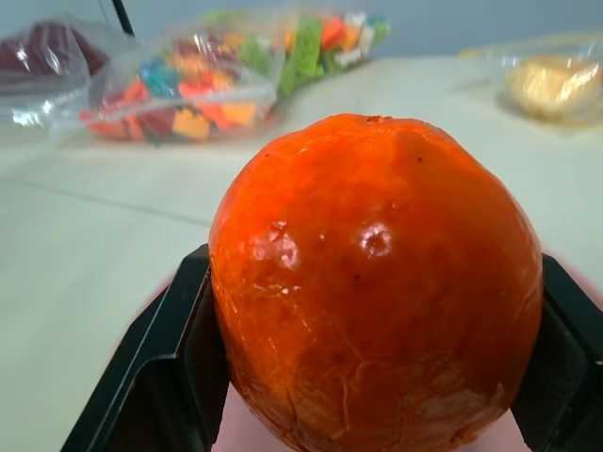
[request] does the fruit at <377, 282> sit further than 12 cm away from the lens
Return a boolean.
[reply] False
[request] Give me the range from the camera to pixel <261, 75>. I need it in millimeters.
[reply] Roughly 390 mm.
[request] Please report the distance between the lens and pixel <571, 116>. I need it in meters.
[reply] Roughly 0.315 m.
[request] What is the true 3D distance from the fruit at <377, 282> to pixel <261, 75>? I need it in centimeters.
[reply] Roughly 37.8 cm.
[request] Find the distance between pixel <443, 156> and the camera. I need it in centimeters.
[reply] Roughly 6.2 cm.
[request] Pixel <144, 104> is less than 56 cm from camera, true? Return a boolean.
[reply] True
